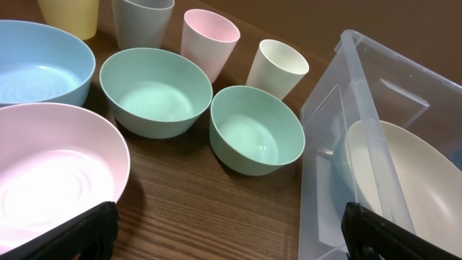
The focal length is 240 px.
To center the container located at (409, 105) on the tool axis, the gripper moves 11 inches to the right and 2 inches down.
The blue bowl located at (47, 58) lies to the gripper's left.
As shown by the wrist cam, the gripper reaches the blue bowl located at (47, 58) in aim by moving up.
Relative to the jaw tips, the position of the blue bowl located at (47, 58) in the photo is higher.
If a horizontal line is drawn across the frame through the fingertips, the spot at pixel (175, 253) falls below it.
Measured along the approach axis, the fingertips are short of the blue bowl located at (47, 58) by 8 inches.
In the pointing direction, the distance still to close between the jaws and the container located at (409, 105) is 11 inches.
